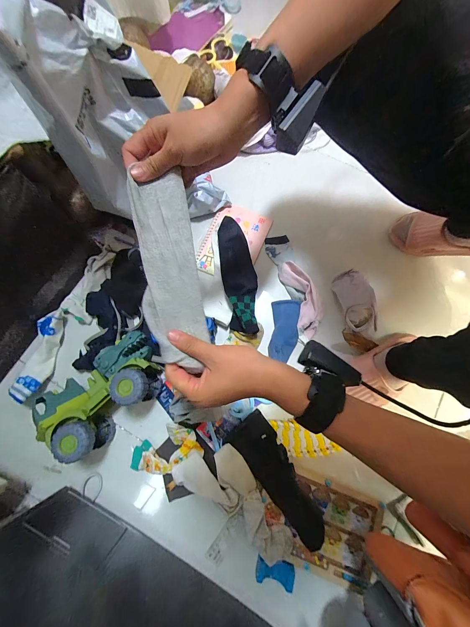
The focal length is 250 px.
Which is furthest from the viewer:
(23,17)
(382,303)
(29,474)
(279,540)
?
(382,303)

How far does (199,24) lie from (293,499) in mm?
1332

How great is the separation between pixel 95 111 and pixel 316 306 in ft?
1.621

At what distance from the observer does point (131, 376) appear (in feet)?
1.377

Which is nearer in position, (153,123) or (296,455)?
(153,123)

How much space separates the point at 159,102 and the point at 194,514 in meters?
0.709

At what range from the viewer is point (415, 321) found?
61.7cm

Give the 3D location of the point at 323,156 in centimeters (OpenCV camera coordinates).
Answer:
(23.4, -41.2, 66.2)

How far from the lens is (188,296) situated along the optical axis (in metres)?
0.297

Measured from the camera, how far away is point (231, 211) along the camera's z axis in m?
0.609

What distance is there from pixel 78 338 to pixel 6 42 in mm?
452

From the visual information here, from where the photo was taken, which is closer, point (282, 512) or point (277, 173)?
point (282, 512)

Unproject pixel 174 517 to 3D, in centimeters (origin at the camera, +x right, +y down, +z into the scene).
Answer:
(-10.9, 36.9, 45.5)

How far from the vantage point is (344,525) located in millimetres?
445

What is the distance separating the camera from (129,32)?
25.89 inches

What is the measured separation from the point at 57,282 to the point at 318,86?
563 millimetres

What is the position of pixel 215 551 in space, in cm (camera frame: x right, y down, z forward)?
(-3.4, 42.0, 44.3)

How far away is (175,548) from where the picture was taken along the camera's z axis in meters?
0.444

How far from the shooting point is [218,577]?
43.1cm

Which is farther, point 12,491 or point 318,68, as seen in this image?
point 12,491

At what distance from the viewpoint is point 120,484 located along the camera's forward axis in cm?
47.3

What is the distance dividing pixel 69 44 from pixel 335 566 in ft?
2.802

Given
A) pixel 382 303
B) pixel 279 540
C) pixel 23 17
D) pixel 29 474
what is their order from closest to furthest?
pixel 23 17
pixel 279 540
pixel 29 474
pixel 382 303
